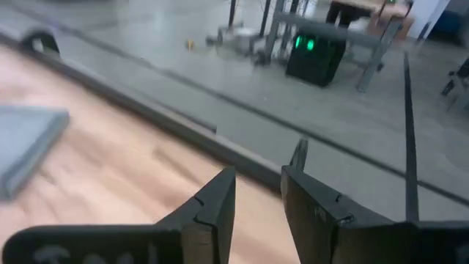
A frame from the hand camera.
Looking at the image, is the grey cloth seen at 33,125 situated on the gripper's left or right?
left
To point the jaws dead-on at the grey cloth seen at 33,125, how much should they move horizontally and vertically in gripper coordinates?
left: 28.2 cm, then down: 4.5 cm
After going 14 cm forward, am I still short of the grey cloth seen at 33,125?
yes
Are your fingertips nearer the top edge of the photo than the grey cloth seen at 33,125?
no
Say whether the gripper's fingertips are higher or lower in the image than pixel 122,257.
higher
